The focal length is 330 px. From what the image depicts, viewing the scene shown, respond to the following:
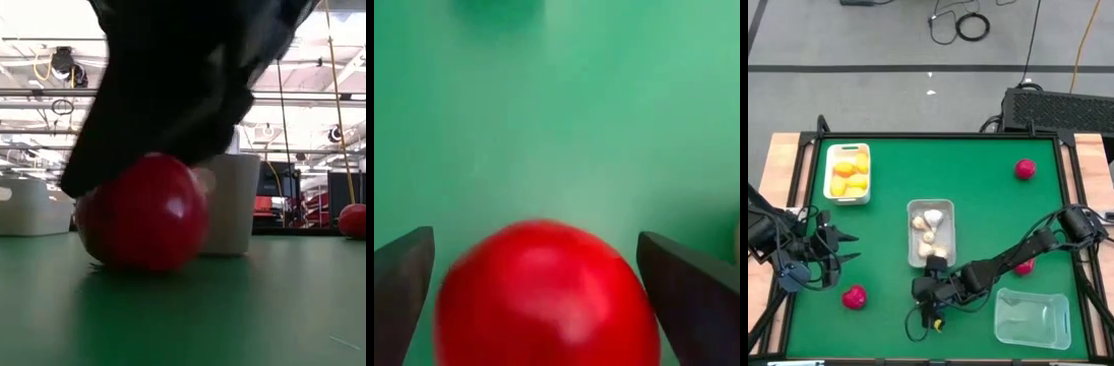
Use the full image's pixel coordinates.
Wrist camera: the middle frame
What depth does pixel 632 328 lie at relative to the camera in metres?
0.083

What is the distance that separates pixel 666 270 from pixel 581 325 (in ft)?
0.102

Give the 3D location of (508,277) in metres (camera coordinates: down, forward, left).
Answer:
(0.023, 0.081, 0.012)

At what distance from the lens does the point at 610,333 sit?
0.260ft

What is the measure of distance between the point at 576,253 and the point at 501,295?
0.022 meters

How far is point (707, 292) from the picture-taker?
8.1 cm

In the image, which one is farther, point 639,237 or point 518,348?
point 639,237

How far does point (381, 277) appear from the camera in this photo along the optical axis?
0.214ft

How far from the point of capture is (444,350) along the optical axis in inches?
3.19

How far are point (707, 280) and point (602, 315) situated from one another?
25 millimetres

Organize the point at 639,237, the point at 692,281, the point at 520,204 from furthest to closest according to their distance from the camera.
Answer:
the point at 520,204, the point at 639,237, the point at 692,281

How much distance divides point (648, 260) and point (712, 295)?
0.026 metres

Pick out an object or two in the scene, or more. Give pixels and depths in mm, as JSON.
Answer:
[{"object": "red strawberry", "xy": [545, 295], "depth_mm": 79}]

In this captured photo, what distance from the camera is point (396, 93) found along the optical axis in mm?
147

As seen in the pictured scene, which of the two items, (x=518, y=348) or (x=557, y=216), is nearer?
(x=518, y=348)

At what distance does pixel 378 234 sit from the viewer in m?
0.129

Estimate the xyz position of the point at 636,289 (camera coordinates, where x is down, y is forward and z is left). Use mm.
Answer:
(28, 90, -20)

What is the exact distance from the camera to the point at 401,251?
0.079 m
